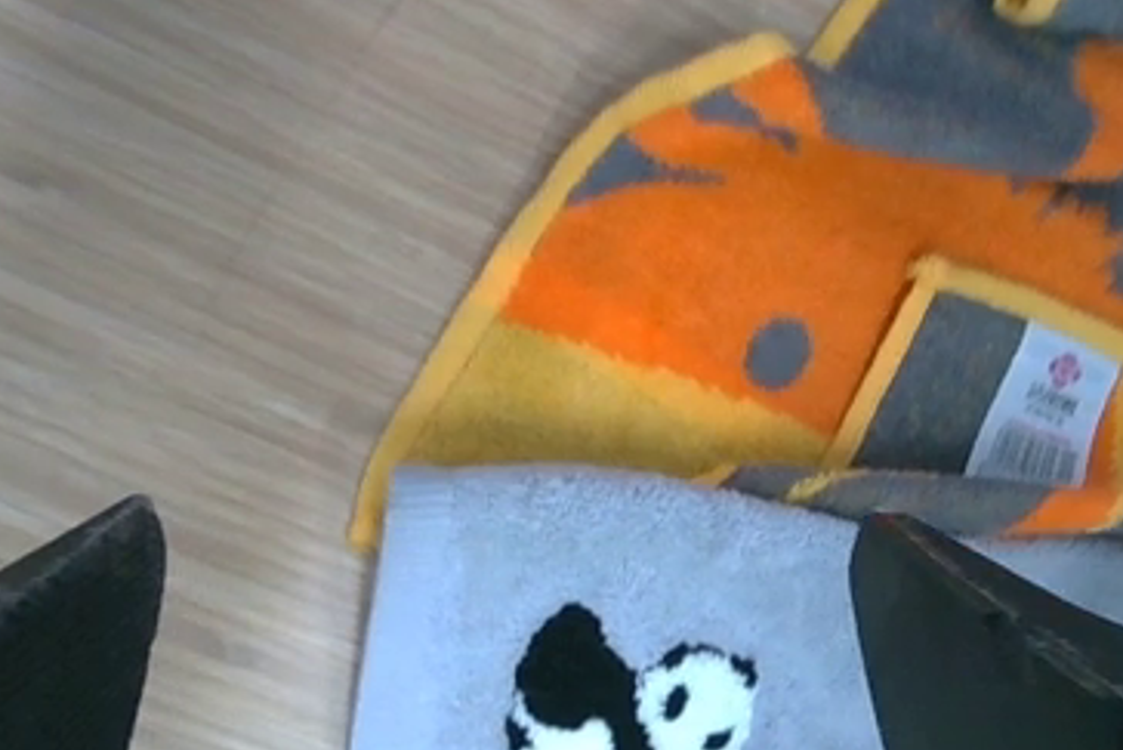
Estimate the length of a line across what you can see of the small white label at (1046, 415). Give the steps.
Real span: about 2.9 cm
Endpoints: (995, 398), (1092, 430)
Span in pixels = sqrt((1092 - 995)^2 + (430 - 398)^2) = 102 px
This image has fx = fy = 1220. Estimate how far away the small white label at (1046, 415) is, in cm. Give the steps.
Depth = focal length * real span / span in pixels = 1220 * 2.9 / 102 = 34.7 cm
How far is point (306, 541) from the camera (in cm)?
31.1
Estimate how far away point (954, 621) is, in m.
0.113
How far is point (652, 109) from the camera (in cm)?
29.5
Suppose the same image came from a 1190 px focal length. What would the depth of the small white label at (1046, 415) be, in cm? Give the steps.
Depth = focal length * real span / span in pixels = 1190 * 2.9 / 102 = 33.8 cm
